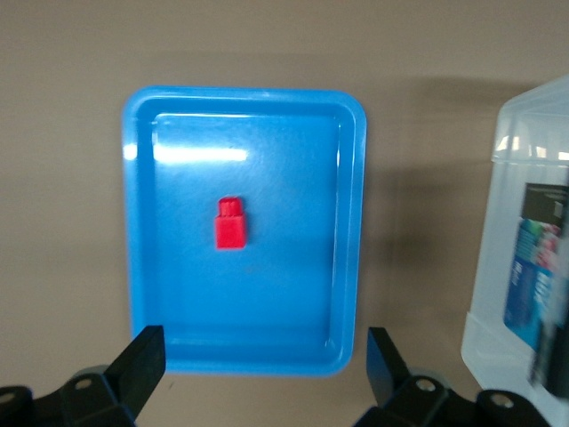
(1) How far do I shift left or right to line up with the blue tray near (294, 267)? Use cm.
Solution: right by 1.9 cm
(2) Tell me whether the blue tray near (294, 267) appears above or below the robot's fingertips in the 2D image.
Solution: above
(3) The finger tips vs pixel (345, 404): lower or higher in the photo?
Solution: higher
